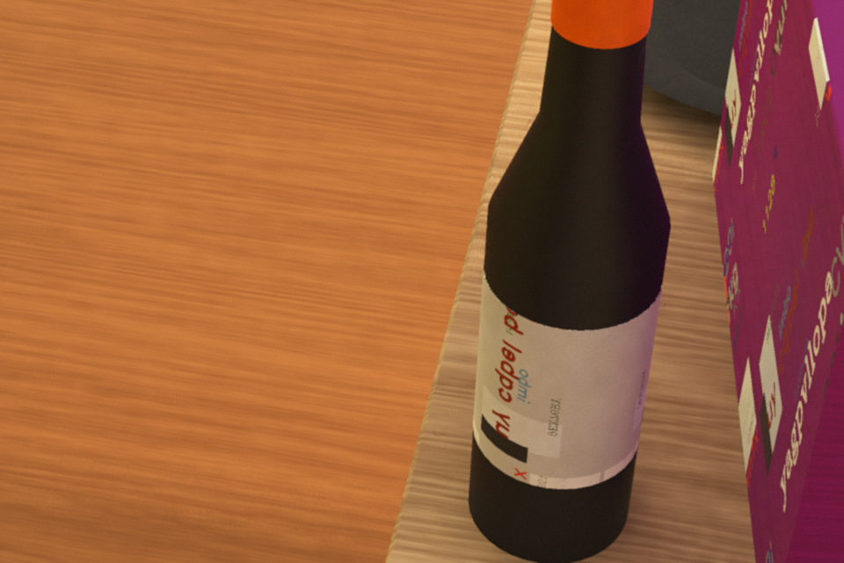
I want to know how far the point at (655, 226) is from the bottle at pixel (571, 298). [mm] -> 35 mm.
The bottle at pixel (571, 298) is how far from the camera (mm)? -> 605 mm.
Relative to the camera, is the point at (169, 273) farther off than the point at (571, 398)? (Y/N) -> Y.
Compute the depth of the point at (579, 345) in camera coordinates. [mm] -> 618 mm.
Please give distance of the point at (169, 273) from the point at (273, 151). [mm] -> 220 mm.
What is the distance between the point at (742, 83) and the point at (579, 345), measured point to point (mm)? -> 214 mm.
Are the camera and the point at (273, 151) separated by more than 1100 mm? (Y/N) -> Y.
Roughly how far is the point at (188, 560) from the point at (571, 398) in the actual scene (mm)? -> 1014 mm.
